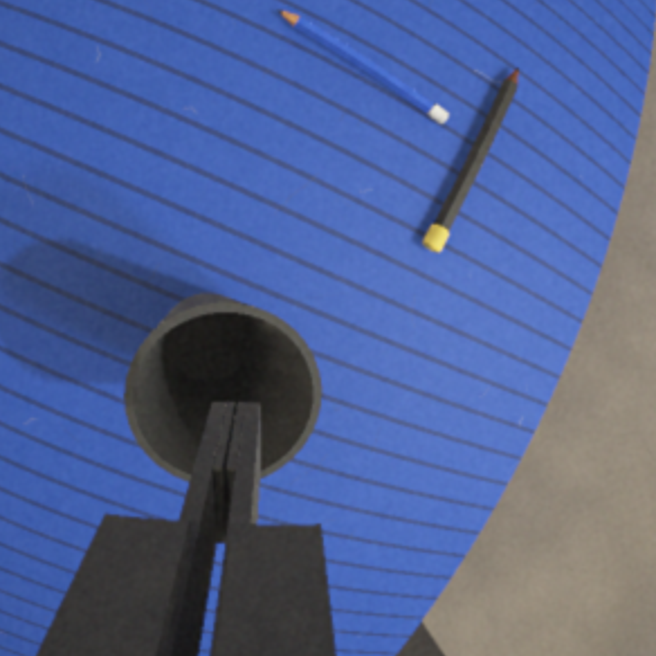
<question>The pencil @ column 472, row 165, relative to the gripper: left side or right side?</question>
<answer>right</answer>
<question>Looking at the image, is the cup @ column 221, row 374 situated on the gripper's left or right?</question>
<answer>left</answer>
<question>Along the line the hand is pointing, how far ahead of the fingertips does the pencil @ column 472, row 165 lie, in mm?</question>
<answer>roughly 140 mm</answer>
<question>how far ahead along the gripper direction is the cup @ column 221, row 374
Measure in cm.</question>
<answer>roughly 11.2 cm</answer>
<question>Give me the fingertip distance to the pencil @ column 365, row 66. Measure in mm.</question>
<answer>roughly 191 mm</answer>
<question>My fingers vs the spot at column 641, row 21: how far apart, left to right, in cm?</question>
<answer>right 29.0 cm</answer>
